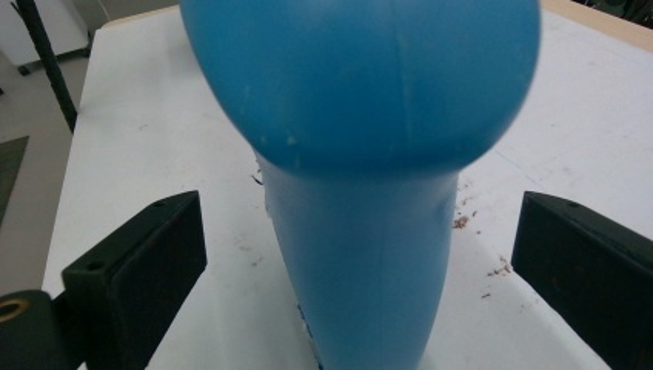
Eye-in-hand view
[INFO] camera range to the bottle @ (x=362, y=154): 1.5 inches
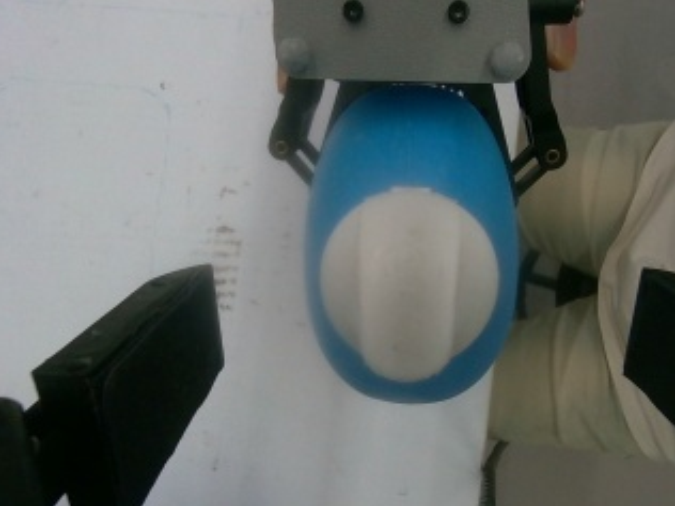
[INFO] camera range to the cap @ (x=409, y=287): 3.4 inches
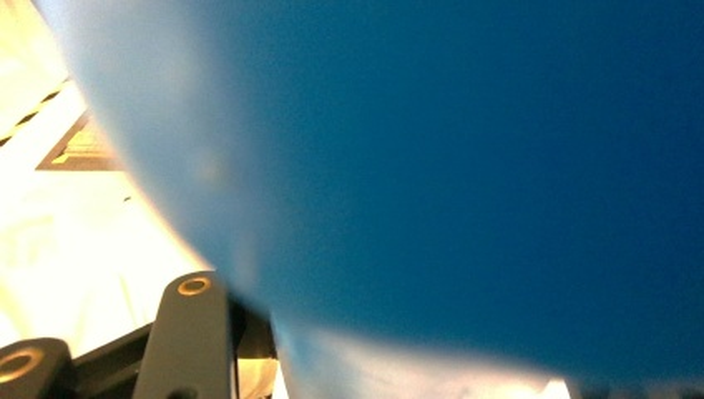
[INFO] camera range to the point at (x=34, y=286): 12.9 inches
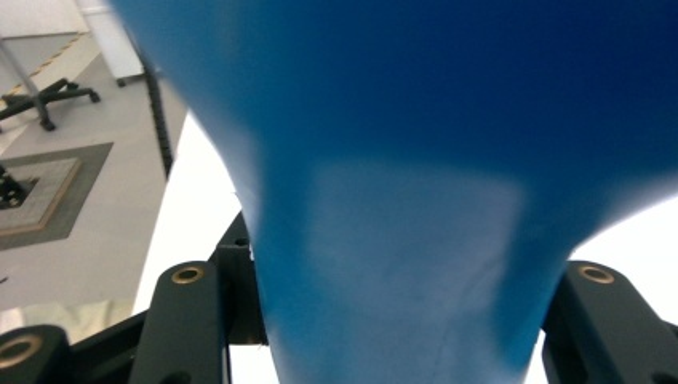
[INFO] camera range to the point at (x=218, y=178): 12.6 inches
